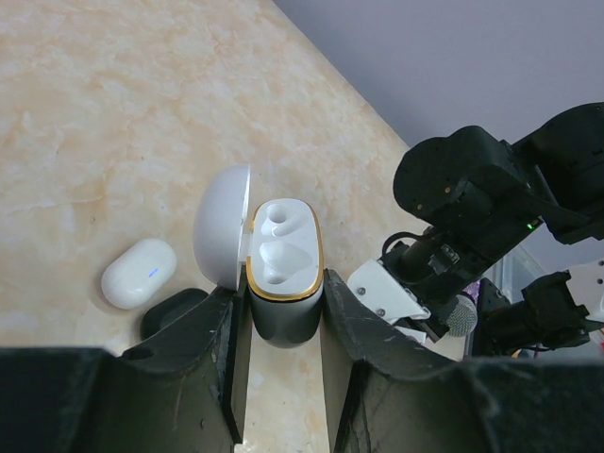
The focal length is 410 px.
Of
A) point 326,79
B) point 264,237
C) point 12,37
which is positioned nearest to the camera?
point 264,237

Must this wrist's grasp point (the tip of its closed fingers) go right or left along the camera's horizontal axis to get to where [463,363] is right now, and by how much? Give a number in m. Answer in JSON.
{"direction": "right", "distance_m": 0.020}

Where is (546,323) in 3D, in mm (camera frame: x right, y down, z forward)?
(316, 125, 537)

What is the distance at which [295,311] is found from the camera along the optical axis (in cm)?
11.5

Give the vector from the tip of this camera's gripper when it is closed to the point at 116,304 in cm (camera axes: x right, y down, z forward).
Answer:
(-13.2, 3.9, 14.9)

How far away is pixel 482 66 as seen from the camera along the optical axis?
716 mm

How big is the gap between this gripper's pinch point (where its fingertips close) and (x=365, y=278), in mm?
160

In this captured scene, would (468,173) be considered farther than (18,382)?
Yes

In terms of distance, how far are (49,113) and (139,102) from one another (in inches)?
3.64

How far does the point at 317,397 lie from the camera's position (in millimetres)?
384

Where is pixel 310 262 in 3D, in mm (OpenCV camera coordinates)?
(2, 10, 118)

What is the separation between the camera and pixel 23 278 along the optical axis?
277mm

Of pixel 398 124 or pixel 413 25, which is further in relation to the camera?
pixel 398 124

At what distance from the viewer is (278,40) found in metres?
0.67

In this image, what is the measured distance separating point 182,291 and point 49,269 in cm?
9.9

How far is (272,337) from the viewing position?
123mm

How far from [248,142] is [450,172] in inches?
11.10

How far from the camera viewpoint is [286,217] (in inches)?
5.25

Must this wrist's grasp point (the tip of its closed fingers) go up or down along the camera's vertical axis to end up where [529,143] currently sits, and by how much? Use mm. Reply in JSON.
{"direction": "up", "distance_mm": 78}

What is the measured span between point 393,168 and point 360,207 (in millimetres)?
151

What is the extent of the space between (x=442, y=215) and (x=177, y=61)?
371 mm

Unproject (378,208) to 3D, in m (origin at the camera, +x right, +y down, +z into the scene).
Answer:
(0.113, -0.027, 0.609)

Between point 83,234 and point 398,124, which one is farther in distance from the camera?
point 398,124

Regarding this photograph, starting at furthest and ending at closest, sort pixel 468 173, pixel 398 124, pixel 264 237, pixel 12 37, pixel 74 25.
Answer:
pixel 398 124
pixel 74 25
pixel 12 37
pixel 468 173
pixel 264 237

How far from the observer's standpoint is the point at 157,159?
39.9 cm

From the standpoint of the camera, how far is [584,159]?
27.0 centimetres

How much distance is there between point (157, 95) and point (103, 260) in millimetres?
210
